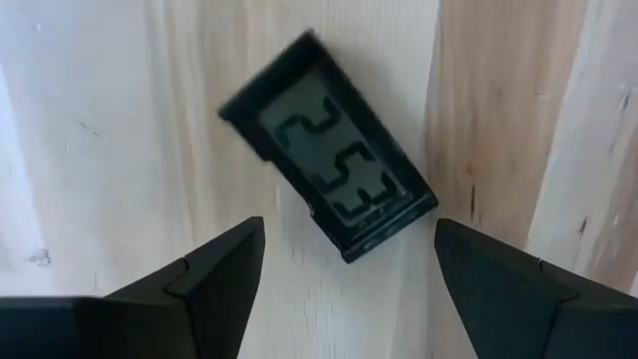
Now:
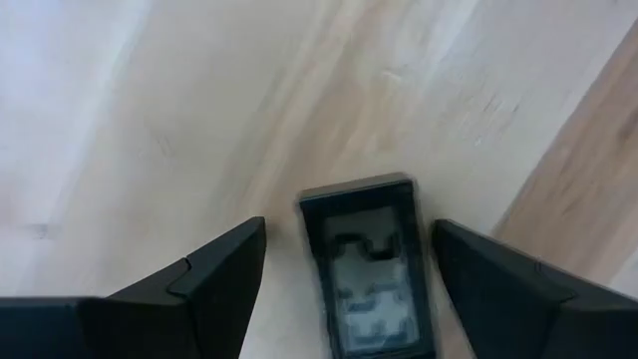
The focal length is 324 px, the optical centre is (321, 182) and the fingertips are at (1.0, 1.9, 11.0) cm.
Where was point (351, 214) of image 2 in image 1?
[279, 98]
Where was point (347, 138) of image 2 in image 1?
[245, 29]
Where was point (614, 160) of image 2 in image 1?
out of view
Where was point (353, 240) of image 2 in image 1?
[295, 124]
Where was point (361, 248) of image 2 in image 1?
[306, 126]
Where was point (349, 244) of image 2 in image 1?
[294, 128]
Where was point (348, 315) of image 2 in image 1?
[326, 194]
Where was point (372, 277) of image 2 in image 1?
[332, 149]
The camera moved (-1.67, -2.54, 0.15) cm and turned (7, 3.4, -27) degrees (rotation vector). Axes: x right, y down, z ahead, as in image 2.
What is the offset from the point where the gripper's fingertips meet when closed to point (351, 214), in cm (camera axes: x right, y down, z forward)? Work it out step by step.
Same point in image 1: (279, 98)
Lens distortion: small
With the camera's turn undone = (279, 98) rotated by (-7, -3.4, 27) degrees = (294, 123)
Disparity in y = 123 − 214 = -91 px
Pixels from centre = 123 − 182 = -59 px
Depth = (focal length × move down − pixels from centre × move ahead) / disparity = (324 × (-2.54) − (-59) × 0.15) / (-91) = (-822.96 − (-8.85)) / (-91) = -814.11 / (-91) = 8.9 cm
Right of the camera = (x − centre x) × depth / focal length = (351 − 321) × 8.9 / 324 = 0.8 cm
Down from the camera = (y − centre y) × depth / focal length = (214 − 182) × 8.9 / 324 = 0.9 cm
From the fingertips = (right, down, depth) − fingertips = (0.8, 0.9, 8.9) − (1.0, 1.9, 11.0) = (-0.2, -1.0, -2.1) cm
Between the fingers? maybe
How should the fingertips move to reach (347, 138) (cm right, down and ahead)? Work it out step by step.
Same point in image 1: (245, 29)
Lens distortion: small
With the camera's turn undone = (245, 29) rotated by (-7, -3.4, 27) degrees = (296, 52)
Disparity in y = 52 − 138 = -86 px
Pixels from centre = 52 − 182 = -130 px
Depth = (focal length × move down − pixels from centre × move ahead) / disparity = (324 × (-2.54) − (-130) × 0.15) / (-86) = (-822.96 − (-19.5)) / (-86) = -803.46 / (-86) = 9.3 cm
Right of the camera = (x − centre x) × depth / focal length = (347 − 321) × 9.3 / 324 = 0.7 cm
Down from the camera = (y − centre y) × depth / focal length = (138 − 182) × 9.3 / 324 = -1.3 cm
From the fingertips = (right, down, depth) − fingertips = (0.7, -1.3, 9.3) − (1.0, 1.9, 11.0) = (-0.3, -3.2, -1.7) cm
Between the fingers? no
